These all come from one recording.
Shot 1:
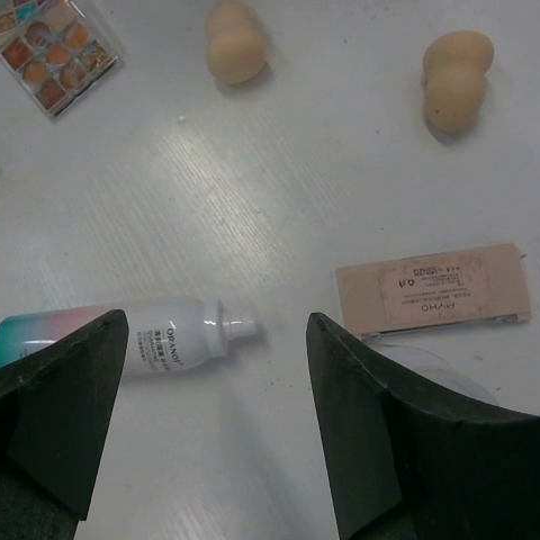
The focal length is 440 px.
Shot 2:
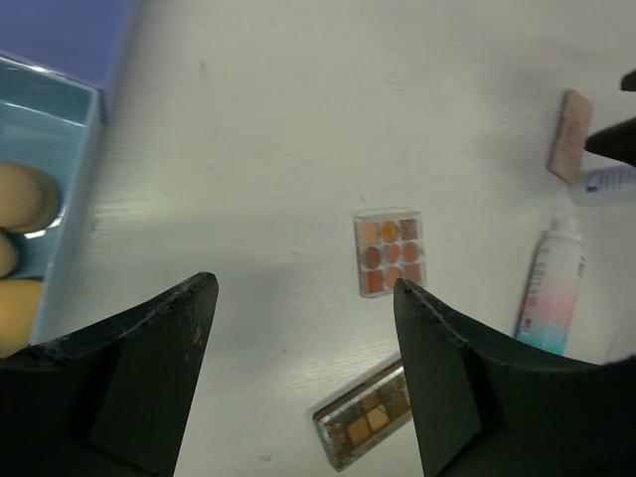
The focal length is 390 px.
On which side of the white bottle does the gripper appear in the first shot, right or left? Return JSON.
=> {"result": "right"}
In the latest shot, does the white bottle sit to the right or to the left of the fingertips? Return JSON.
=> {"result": "right"}
